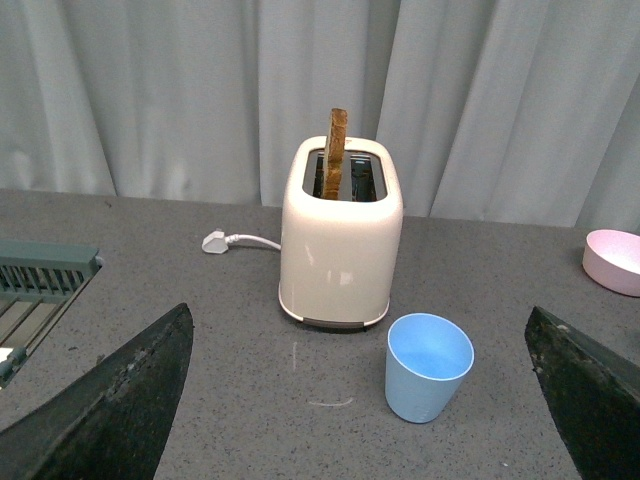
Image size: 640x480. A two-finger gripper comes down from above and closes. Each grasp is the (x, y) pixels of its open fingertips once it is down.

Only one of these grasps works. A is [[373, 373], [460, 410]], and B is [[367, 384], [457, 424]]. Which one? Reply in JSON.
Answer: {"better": "A", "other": "slips"}

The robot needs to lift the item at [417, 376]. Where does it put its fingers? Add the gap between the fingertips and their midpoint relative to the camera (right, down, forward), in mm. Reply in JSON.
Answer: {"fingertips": [[378, 347], [472, 381]], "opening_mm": 90, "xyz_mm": [99, 112, 377]}

